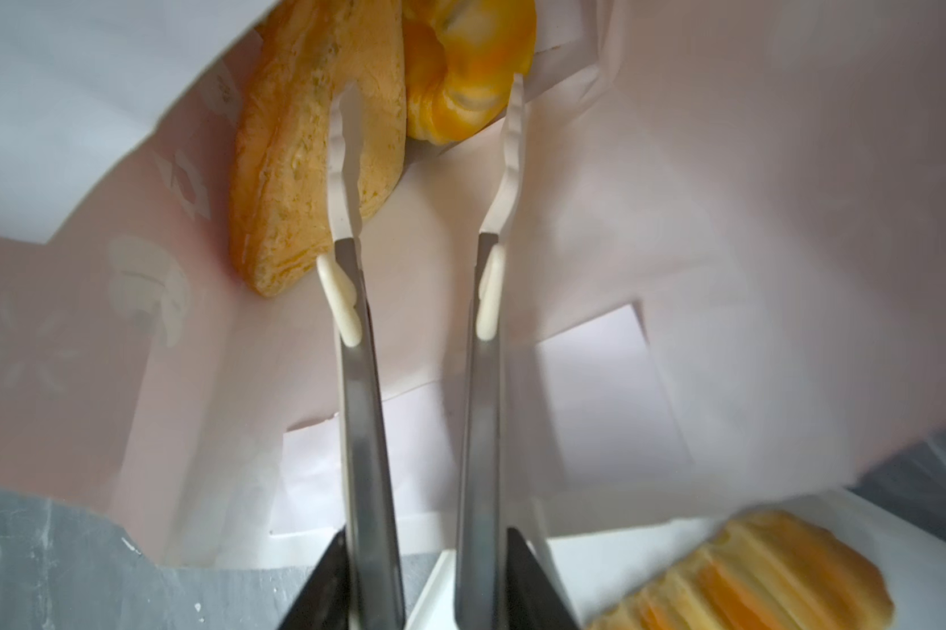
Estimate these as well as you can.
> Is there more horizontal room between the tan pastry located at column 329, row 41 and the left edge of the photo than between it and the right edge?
no
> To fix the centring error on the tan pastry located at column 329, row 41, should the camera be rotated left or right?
left
